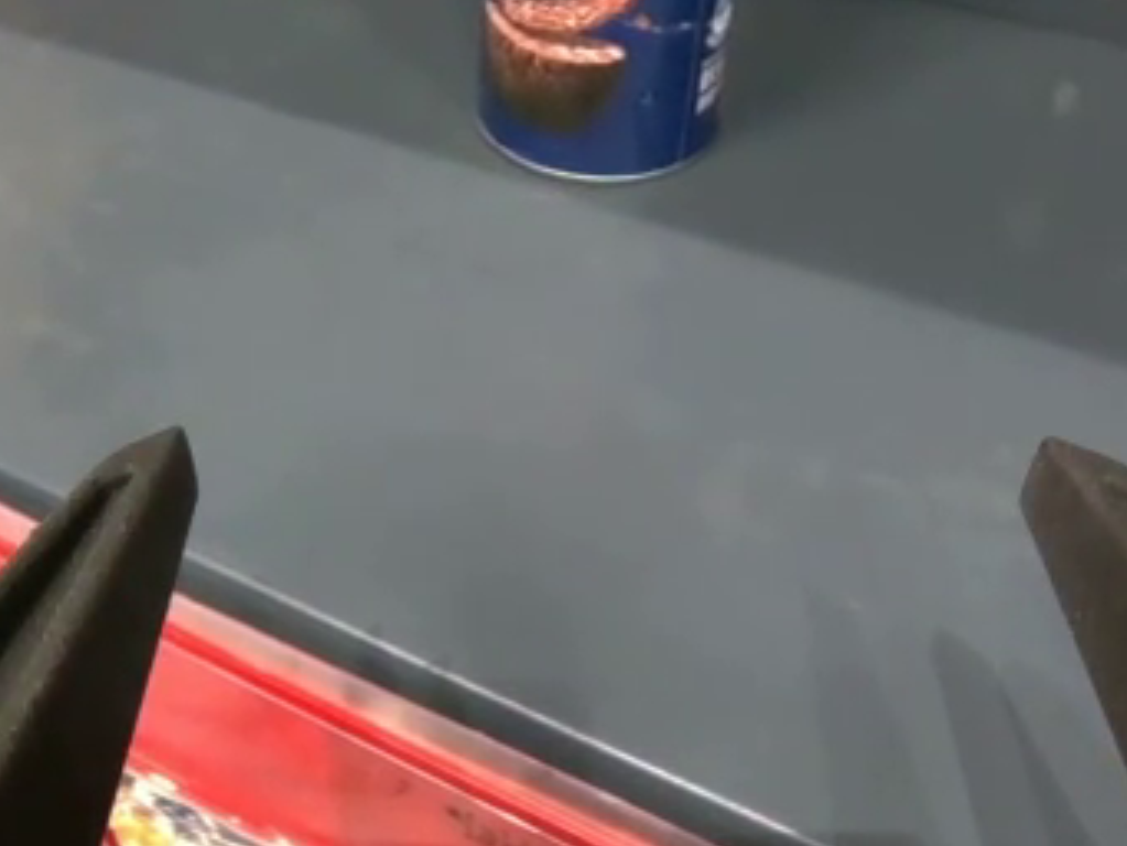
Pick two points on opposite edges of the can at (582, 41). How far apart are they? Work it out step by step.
Actual size ≈ 5.7 cm
Edges: (485, 37), (723, 47)
Size in pixels = √((723 - 485)² + (47 - 37)²) = 238 px
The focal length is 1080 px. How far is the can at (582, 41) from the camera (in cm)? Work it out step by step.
Depth = focal length × actual size / size in pixels = 1080 × 5.7 / 238 = 25.9 cm
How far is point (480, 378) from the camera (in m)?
0.230
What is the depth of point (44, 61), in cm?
30.0
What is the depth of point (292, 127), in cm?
28.5
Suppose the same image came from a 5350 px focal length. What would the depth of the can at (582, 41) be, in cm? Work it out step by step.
Depth = focal length × actual size / size in pixels = 5350 × 5.7 / 238 = 128.1 cm
